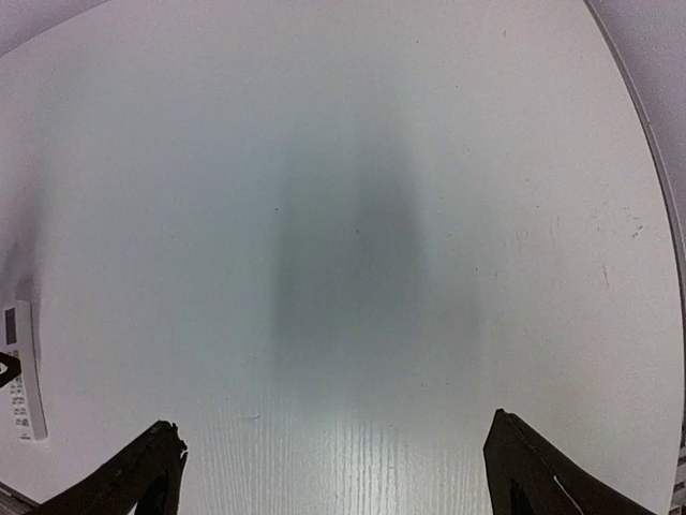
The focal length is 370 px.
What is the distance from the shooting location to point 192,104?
325 millimetres

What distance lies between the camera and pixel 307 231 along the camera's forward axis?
0.282 meters

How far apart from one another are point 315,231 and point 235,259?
0.067 metres

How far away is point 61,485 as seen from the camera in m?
0.256

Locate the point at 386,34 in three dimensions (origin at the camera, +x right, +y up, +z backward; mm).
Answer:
(50, 221, -317)

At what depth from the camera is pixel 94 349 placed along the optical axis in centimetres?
28.2

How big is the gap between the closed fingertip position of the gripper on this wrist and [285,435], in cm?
17.8

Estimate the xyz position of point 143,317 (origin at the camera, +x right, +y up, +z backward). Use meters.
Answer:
(-0.164, -0.050, -0.283)

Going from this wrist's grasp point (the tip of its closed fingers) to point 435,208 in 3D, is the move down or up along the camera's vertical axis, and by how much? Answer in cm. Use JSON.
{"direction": "up", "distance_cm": 9.0}

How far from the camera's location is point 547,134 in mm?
277

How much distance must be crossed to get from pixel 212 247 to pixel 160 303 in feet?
0.217

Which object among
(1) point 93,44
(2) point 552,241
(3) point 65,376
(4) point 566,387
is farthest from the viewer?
(1) point 93,44

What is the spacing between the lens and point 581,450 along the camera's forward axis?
21.8 centimetres

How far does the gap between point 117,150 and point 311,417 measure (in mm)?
318

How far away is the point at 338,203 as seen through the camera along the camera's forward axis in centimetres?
28.4

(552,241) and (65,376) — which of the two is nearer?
(552,241)

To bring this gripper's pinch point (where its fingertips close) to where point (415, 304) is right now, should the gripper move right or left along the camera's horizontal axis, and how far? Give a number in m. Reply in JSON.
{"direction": "right", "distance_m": 0.058}

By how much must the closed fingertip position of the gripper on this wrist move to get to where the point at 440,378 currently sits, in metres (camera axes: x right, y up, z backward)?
(0.075, -0.033, -0.153)

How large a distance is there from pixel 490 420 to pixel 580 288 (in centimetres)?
12.4

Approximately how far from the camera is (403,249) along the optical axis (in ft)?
0.885

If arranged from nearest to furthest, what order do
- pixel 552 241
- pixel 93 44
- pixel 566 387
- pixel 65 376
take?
pixel 566 387 < pixel 552 241 < pixel 65 376 < pixel 93 44

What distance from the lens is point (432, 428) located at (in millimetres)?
239

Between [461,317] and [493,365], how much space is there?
44 mm

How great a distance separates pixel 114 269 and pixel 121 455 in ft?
0.900

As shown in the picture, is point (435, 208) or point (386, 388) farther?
point (435, 208)

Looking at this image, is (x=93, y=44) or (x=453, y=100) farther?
(x=93, y=44)

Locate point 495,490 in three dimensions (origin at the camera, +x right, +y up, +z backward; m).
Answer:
(0.046, -0.067, -0.084)
